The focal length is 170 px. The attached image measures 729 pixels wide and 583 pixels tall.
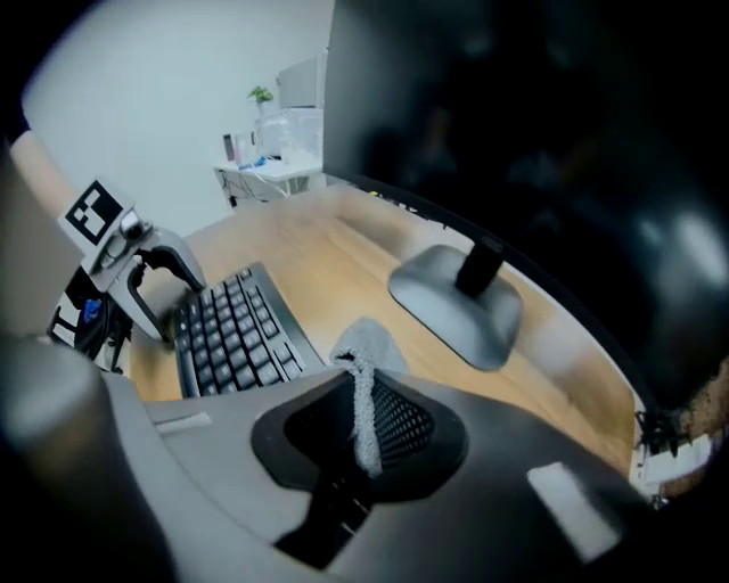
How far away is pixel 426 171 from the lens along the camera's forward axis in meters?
0.158

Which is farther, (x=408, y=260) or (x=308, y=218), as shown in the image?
(x=308, y=218)

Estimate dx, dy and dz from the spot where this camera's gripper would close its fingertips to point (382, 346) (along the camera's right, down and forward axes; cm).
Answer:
(1.9, -1.0, 0.9)

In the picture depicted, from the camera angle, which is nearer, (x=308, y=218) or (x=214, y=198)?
(x=308, y=218)

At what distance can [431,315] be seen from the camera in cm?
19.9

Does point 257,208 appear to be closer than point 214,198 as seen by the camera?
Yes

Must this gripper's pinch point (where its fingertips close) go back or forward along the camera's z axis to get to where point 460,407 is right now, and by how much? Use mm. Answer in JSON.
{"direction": "back", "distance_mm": 52}

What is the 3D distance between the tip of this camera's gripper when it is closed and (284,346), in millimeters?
77

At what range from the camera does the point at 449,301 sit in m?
0.214

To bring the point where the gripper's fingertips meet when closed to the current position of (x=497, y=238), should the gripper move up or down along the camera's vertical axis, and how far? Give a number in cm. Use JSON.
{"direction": "up", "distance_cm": 9.8}

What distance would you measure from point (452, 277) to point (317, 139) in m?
0.908

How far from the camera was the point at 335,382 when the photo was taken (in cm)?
8.4

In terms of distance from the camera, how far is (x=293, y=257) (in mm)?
260

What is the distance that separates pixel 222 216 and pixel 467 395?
1904mm

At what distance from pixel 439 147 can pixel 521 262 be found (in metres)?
0.136

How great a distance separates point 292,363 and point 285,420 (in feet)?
0.309

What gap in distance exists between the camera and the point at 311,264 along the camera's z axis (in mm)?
252

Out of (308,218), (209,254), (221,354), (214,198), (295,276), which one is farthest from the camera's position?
(214,198)

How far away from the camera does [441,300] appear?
8.48 inches

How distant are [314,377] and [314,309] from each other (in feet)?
0.393

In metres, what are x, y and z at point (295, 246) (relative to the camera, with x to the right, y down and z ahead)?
(-0.120, -0.068, 0.281)

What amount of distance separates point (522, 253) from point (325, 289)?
0.222 m

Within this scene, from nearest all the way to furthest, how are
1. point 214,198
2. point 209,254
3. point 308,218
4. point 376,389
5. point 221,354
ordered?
point 376,389, point 221,354, point 209,254, point 308,218, point 214,198

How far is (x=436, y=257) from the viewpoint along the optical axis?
274 millimetres

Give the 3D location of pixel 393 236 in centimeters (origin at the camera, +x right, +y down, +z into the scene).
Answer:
(5.4, -9.5, 32.1)

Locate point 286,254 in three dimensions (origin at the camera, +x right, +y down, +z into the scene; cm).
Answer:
(-13.0, -5.1, 26.5)

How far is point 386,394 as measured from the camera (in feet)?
0.283
